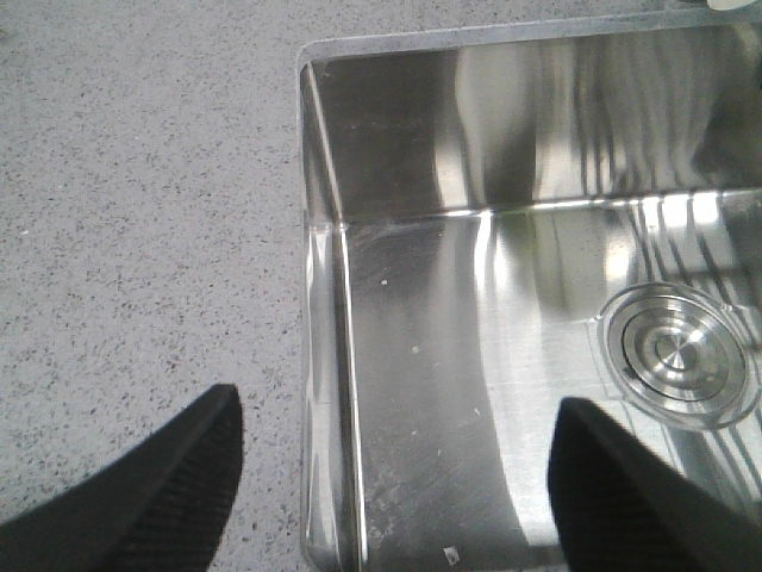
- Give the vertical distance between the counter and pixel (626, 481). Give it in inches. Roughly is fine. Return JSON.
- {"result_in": 7}
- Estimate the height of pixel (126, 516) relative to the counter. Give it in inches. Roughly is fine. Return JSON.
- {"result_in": 7}
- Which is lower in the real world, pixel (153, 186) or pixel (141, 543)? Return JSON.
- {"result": "pixel (153, 186)"}
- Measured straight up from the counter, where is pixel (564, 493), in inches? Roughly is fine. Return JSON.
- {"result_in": 6}
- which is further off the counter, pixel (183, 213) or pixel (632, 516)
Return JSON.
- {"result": "pixel (632, 516)"}
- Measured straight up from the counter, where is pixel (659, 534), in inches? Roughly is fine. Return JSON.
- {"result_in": 7}
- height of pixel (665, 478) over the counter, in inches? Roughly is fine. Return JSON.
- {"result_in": 7}
